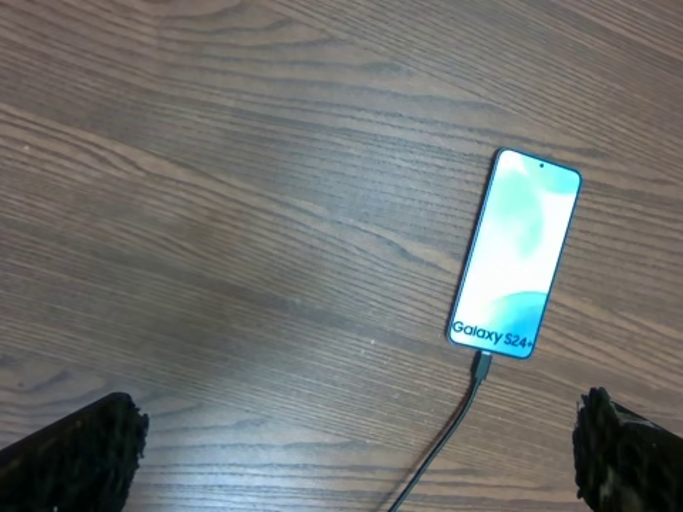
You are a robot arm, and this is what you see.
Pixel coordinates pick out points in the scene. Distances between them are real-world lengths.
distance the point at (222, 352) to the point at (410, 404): 151 millimetres
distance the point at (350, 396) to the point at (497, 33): 302 millimetres
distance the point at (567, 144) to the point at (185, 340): 332 millimetres
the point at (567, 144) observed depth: 364 millimetres
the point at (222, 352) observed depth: 342 millimetres
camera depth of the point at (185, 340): 338 millimetres
